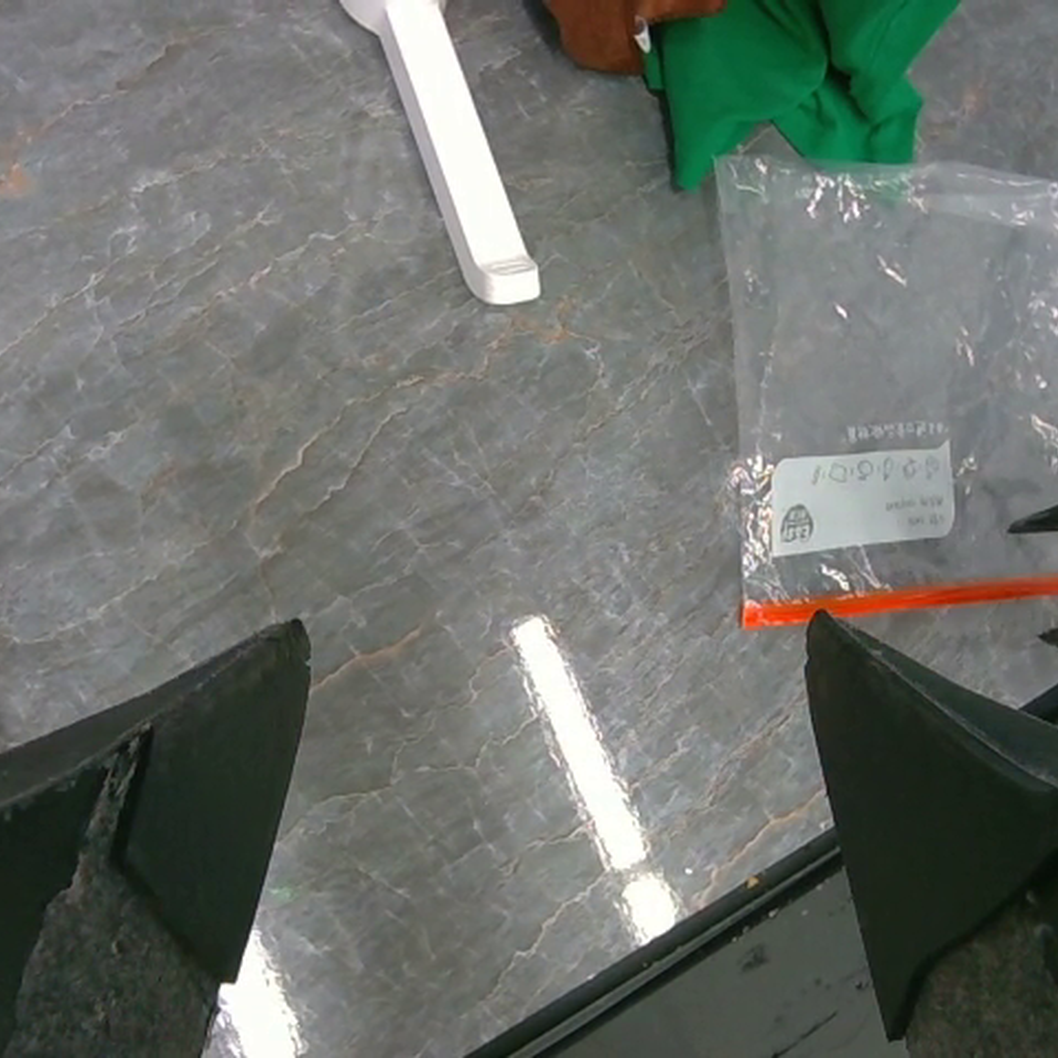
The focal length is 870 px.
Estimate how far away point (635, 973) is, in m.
0.41
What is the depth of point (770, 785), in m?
0.45
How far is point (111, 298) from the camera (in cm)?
38.5
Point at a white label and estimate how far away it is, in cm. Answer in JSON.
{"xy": [876, 497], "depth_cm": 50.2}
